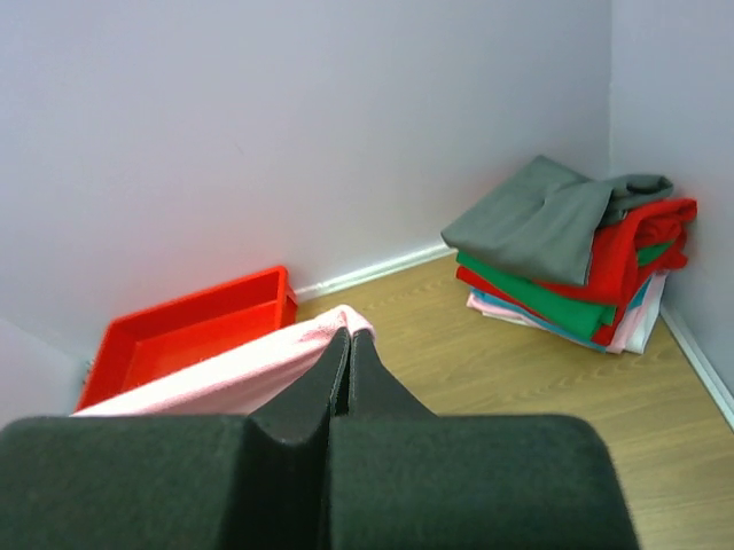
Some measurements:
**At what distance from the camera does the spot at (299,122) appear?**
It's about 651 millimeters away.

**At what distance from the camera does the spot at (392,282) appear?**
It's about 838 millimeters away.

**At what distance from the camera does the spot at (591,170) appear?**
It's about 749 millimeters away.

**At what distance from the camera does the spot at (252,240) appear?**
It's about 817 millimeters away.

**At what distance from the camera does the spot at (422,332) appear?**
It's about 747 millimeters away.

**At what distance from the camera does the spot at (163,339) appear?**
It's about 978 millimeters away.

